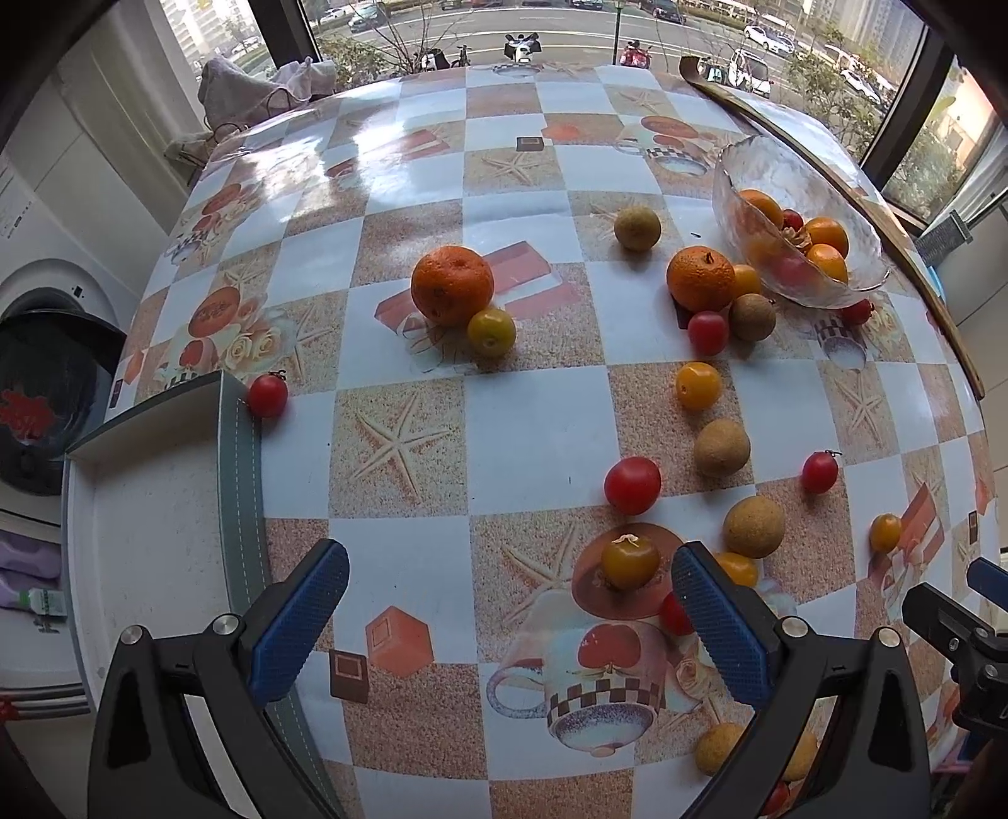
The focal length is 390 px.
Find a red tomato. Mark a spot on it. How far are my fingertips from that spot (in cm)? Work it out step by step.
Where the fingertips would meet: pixel (507, 531), depth ≈ 13.1 cm
Red tomato: pixel (635, 479), depth ≈ 14.2 cm
Ahead = object depth − fingertip depth = 14.2 − 13.1 = 1.1 cm
Right of the fingertips ≈ 4.9 cm
Down from the fingertips ≈ -1.6 cm
Distance = √(ahead² + right² + down²) = √(1.1² + 4.9² + (-1.6)²) = 5.3 cm
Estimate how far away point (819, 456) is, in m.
0.141
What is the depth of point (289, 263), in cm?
21.1
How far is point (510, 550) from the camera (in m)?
0.153
